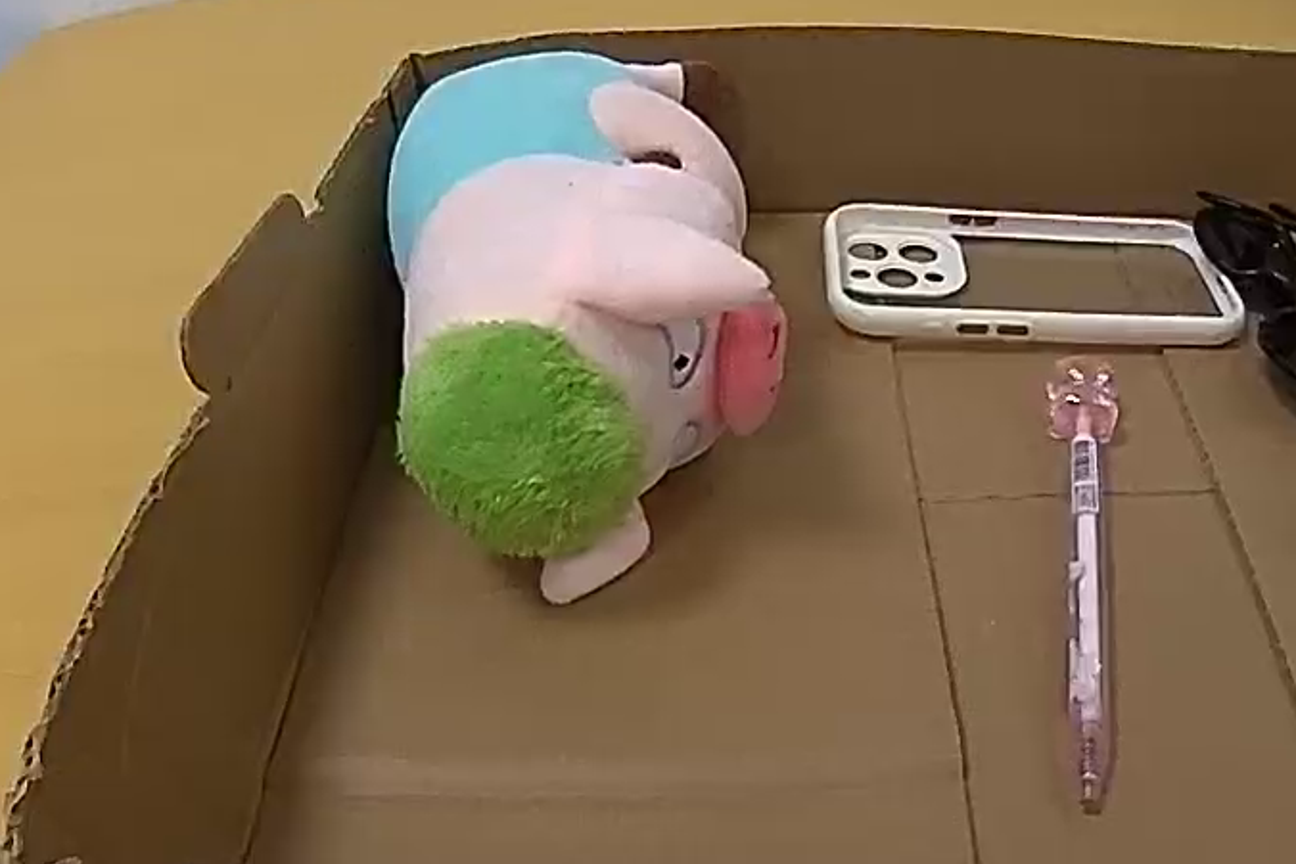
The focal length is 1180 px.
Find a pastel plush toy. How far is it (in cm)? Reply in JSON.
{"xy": [589, 317], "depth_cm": 26.9}
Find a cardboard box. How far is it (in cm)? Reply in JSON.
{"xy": [750, 809], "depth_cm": 26.3}
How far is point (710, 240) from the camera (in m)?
0.270
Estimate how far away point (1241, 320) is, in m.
0.388
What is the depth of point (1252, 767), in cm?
26.8
